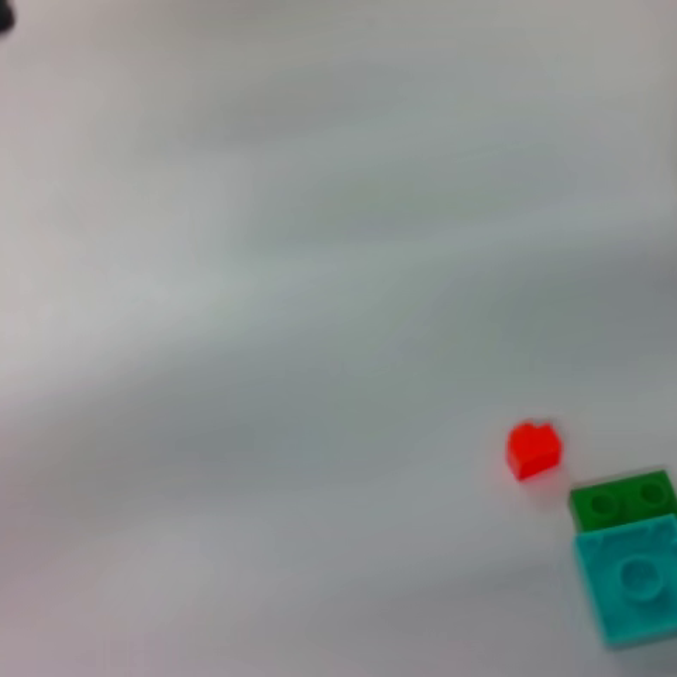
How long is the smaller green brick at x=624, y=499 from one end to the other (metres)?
close to 0.032 metres
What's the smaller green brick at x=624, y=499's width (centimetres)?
1.4 centimetres or so.
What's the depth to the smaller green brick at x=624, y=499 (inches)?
It's 10.8 inches away.
